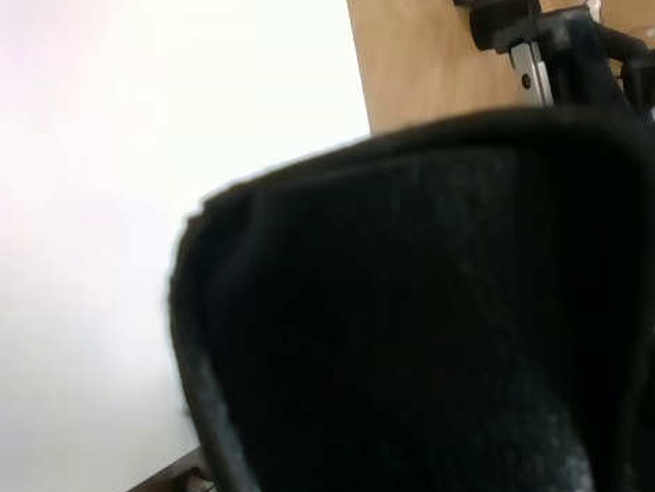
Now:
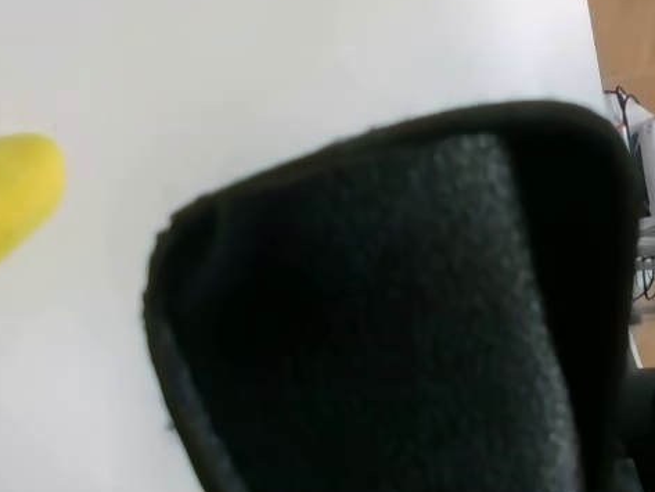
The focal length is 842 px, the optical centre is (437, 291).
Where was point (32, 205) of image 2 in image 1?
out of view
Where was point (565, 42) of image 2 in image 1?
[341, 110]
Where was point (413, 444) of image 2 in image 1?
moved
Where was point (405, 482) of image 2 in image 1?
moved
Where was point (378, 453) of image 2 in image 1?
moved
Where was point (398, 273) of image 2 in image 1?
moved
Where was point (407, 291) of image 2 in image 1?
moved
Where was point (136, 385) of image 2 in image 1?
out of view
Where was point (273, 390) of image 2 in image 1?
on the gripper
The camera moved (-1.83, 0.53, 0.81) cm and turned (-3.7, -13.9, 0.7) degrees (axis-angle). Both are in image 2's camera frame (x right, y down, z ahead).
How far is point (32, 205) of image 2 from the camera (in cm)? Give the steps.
Match in image 1: out of view, so can't triangulate
Estimated depth ≈ 34.7 cm
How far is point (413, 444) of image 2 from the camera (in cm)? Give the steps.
Match in image 1: it moved, so can't triangulate
Estimated depth ≈ 7.0 cm
